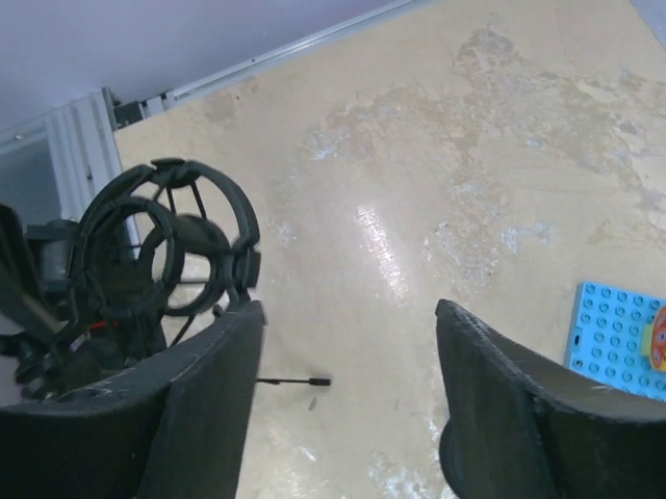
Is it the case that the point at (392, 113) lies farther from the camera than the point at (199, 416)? yep
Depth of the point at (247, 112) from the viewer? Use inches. approx. 24.1 in
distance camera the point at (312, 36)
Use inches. approx. 26.0 in
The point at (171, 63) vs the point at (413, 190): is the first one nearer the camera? nope
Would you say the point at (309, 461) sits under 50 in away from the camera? yep
